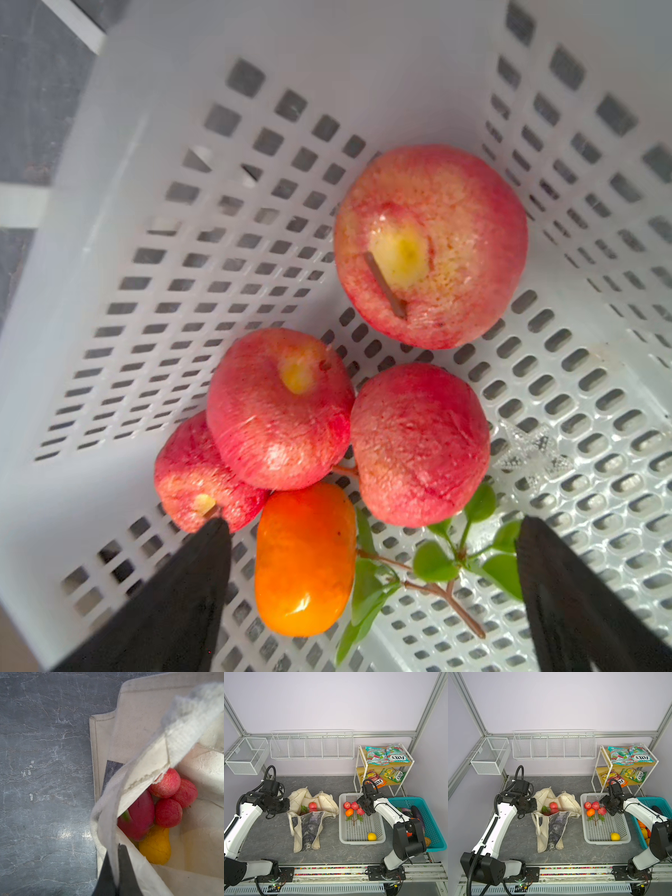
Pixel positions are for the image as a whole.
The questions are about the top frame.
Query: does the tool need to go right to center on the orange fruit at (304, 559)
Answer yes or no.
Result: No
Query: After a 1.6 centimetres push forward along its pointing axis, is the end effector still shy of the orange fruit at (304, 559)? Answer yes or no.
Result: Yes
